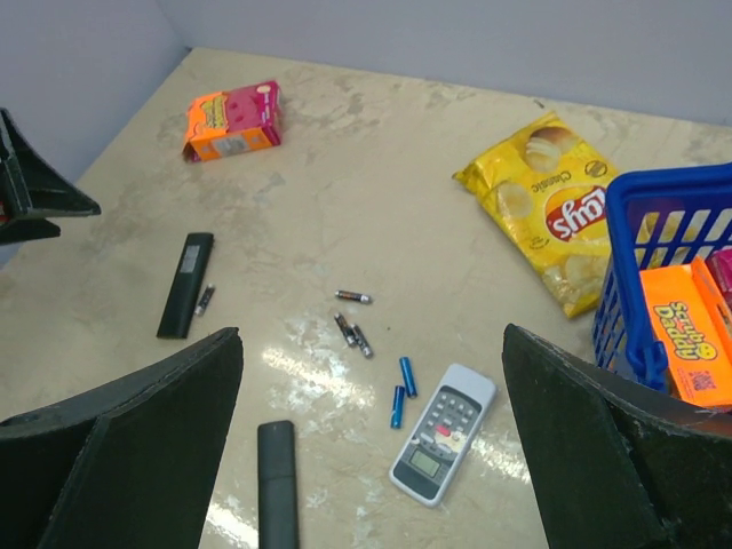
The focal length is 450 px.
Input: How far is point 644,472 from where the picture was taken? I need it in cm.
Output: The depth is 7.0 cm.
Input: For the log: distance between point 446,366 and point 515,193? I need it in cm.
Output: The distance is about 21.7 cm.
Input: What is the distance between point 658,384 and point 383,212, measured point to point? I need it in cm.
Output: About 40.5 cm, straight-line.
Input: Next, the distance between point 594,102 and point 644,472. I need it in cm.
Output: Just about 65.3 cm.
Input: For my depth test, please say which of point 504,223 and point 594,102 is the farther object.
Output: The farther one is point 594,102.
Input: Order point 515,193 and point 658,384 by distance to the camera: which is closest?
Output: It looks like point 658,384 is nearer.
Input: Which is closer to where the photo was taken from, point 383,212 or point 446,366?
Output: Point 446,366 is nearer.
